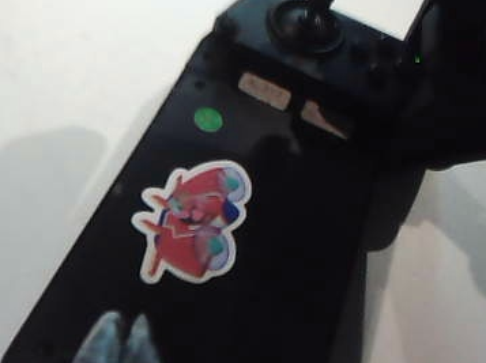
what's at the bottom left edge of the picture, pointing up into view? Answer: It's a pair of greyish pointed tips, likely the gripper's fingers.
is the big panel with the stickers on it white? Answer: No, it's black.
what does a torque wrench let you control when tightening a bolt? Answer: How much torque is applied
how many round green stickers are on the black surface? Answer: There is one round green sticker.
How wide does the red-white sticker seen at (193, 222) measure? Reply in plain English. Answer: I'd put it at 0.035 m.
